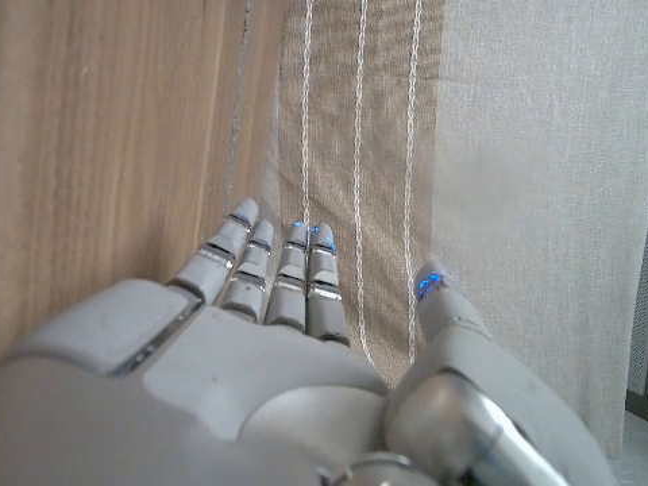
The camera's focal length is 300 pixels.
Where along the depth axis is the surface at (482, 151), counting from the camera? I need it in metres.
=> 0.637 m
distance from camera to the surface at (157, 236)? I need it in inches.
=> 7.6 in
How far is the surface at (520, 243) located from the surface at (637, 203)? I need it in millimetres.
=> 255 mm
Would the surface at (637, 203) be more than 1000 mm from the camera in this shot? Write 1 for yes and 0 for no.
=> 0
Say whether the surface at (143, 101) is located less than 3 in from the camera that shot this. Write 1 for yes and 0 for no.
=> 0
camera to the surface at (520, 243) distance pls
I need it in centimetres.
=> 65.6 cm
